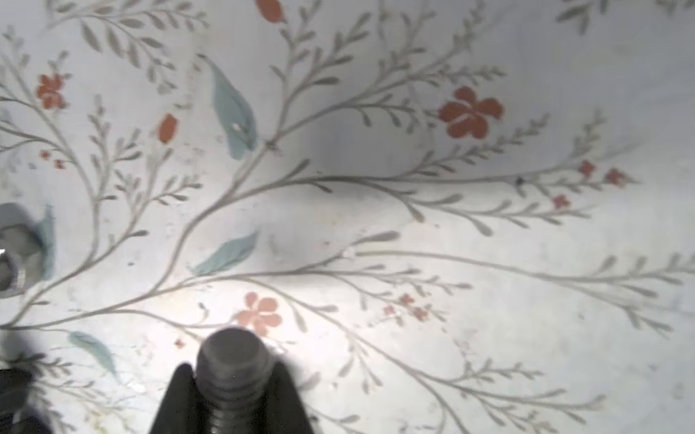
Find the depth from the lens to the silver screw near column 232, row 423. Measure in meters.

0.082 meters

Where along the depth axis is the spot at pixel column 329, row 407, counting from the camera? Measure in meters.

0.160 meters

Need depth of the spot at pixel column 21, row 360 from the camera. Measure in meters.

0.162 meters

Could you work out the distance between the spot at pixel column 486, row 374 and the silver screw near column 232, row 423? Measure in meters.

0.094 meters

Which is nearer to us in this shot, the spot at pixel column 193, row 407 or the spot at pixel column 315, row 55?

the spot at pixel column 193, row 407

